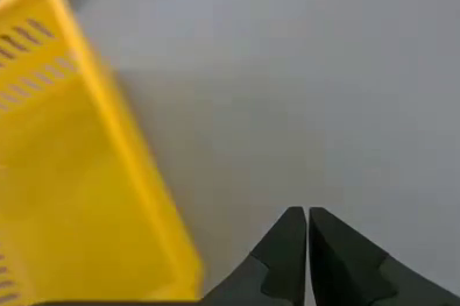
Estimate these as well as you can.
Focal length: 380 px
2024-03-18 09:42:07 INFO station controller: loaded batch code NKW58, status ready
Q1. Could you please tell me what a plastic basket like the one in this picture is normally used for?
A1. It is normally used for holding, storing or carrying items.

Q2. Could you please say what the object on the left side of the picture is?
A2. It is a yellow plastic basket with slots in its sides.

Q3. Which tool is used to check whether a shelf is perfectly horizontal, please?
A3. A spirit level

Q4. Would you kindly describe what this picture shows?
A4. A blurry close view shows part of a yellow plastic basket on a plain grey surface, with the dark fingers of a gripper at the bottom edge.

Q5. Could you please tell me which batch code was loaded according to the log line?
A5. NKW58

Q6. Is the tool tip left of the yellow basket near column 25, row 177?
A6. no

